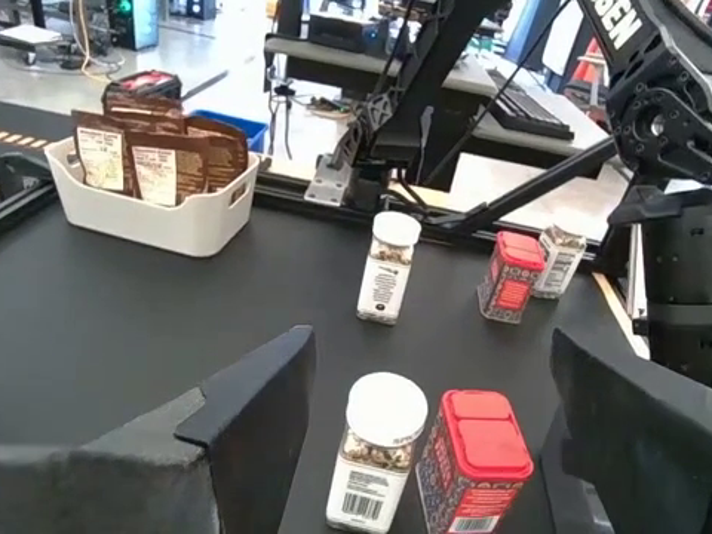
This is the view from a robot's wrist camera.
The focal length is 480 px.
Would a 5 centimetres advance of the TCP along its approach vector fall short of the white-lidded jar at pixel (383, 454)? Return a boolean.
True

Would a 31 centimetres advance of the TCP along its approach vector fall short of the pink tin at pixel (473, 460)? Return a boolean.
False

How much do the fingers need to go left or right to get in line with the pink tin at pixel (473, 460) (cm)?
That's 4 centimetres to the right.

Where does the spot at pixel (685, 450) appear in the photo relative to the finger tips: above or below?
The spot at pixel (685, 450) appears below the finger tips in the photo.

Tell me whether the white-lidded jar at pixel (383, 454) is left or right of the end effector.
Left, that's it.

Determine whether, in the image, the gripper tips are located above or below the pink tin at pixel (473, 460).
The gripper tips appear above the pink tin at pixel (473, 460) in the image.

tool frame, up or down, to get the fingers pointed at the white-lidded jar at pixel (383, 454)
It's down in the gripper's frame.

